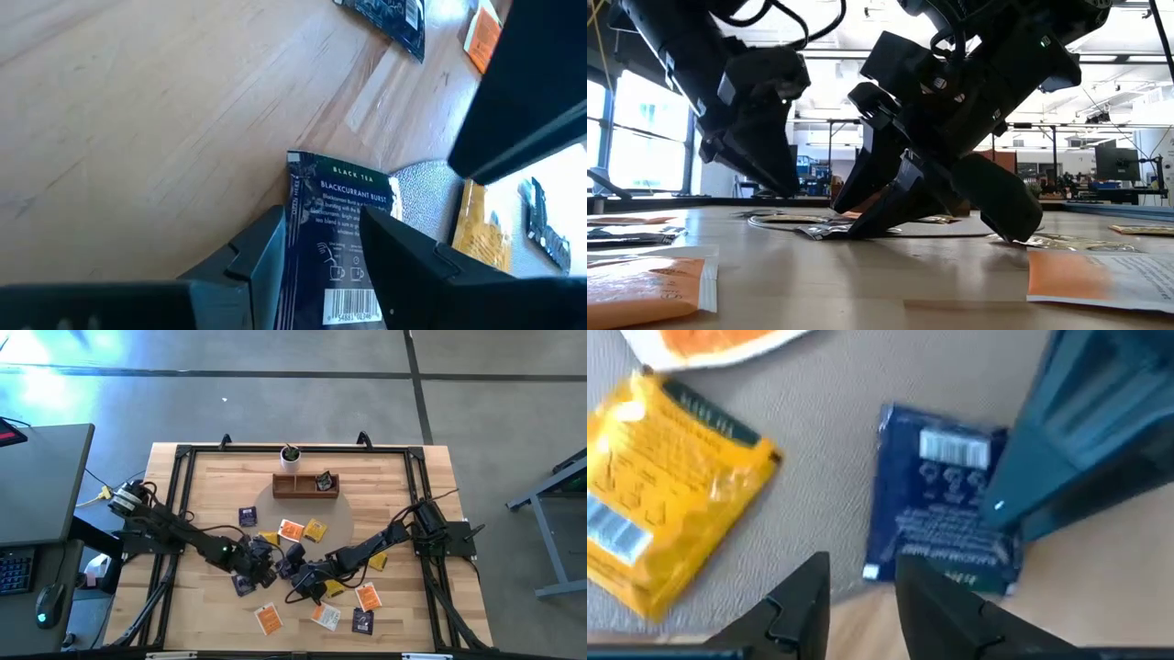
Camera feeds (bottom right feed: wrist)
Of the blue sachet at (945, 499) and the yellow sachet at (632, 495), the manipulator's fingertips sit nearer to the blue sachet.
